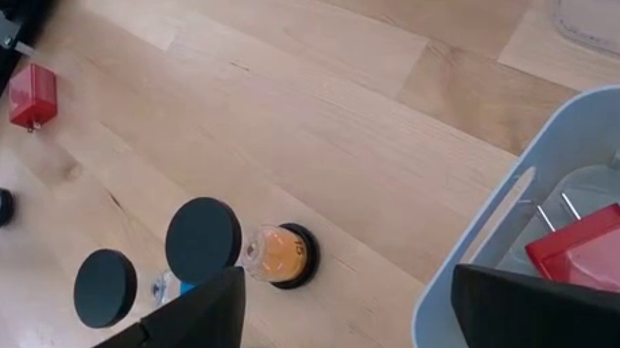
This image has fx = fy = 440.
To be level with the red plug seen at column 592, row 254, the gripper must still advance 8.6 centimetres.
